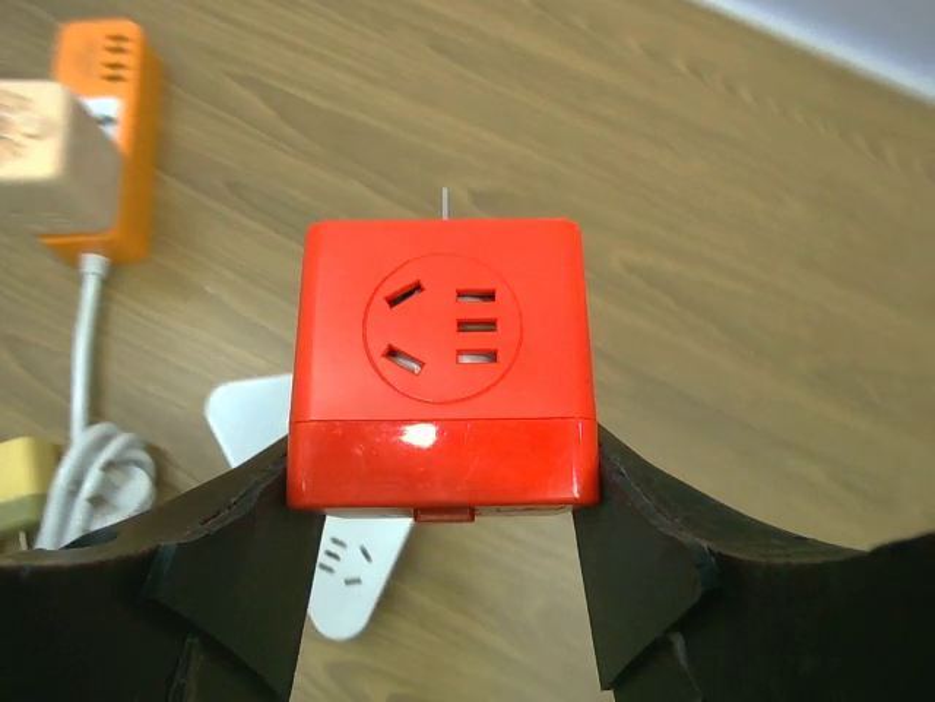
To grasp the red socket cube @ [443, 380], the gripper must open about 5.8 cm.
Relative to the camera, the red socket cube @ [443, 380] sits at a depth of 11.0 cm.
